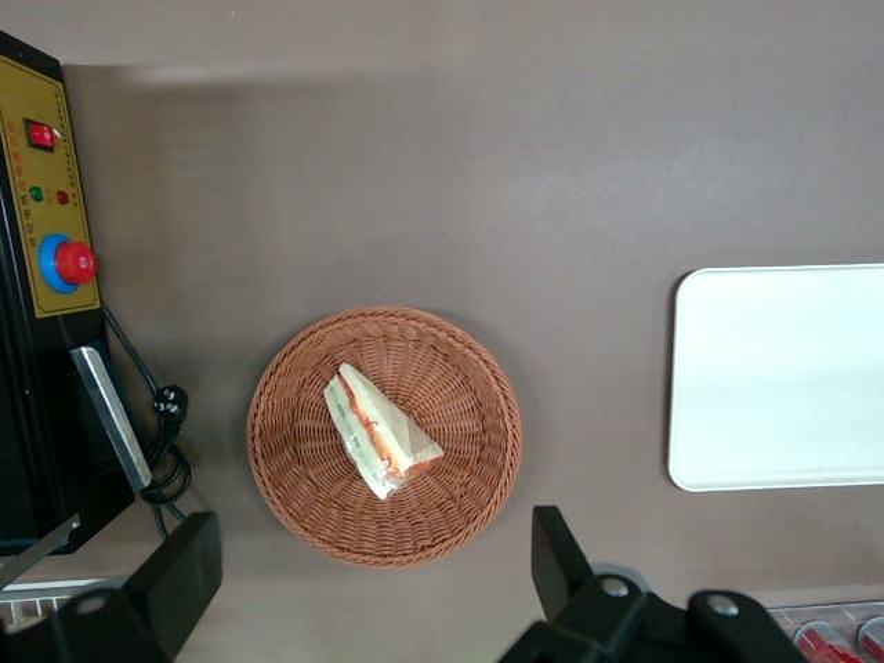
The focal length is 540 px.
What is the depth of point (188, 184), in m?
0.576
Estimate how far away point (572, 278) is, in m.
0.603
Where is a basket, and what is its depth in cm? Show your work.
Position in the image: (290, 470)
Edges: (247, 437), (521, 437)
Apparent size = 521 - 247 = 274 px
Actual size ≈ 29.0 cm
Depth = focal length * actual size / apparent size = 540 * 29.0 / 274 = 57.2 cm
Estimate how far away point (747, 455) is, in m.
0.638
